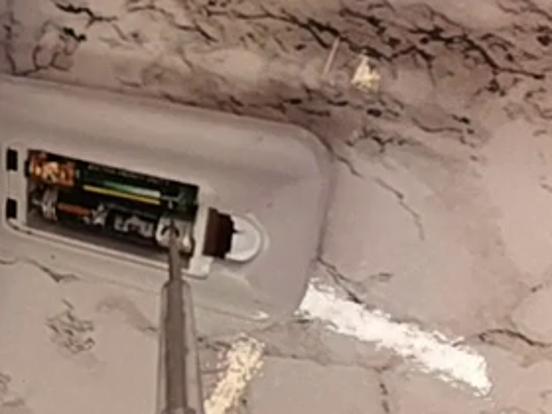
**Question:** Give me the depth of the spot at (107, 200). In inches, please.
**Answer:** Around 6.4 inches.

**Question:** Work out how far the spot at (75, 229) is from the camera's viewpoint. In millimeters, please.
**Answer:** 165 millimeters or so.

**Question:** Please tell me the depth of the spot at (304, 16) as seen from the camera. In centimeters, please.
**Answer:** About 15.7 centimeters.

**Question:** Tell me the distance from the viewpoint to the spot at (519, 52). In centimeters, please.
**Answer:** The depth is 15.1 centimeters.

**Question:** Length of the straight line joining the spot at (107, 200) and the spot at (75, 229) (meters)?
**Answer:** It comes to 0.013 meters.

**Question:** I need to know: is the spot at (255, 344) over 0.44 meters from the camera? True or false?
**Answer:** False

